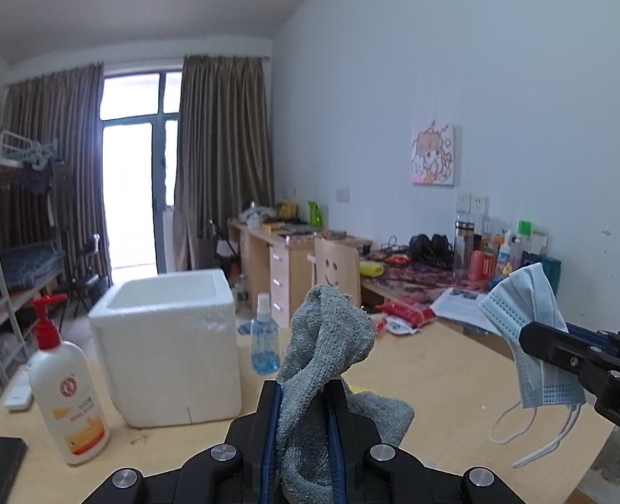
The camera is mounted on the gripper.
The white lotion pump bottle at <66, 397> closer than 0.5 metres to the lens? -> Yep
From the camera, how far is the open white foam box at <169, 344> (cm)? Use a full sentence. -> Looking through the camera, the open white foam box at <169, 344> is about 32.6 centimetres away.
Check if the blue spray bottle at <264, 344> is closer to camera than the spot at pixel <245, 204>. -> Yep
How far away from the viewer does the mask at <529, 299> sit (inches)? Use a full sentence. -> Along the camera's viewing axis, the mask at <529, 299> is 6.1 inches out.
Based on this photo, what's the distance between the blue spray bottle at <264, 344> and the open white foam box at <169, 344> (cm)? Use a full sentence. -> A string stretched from the blue spray bottle at <264, 344> to the open white foam box at <169, 344> would measure 18.7 centimetres.
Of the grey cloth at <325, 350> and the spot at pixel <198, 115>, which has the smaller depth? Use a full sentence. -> Of the grey cloth at <325, 350> and the spot at pixel <198, 115>, nearest the camera position is the grey cloth at <325, 350>.
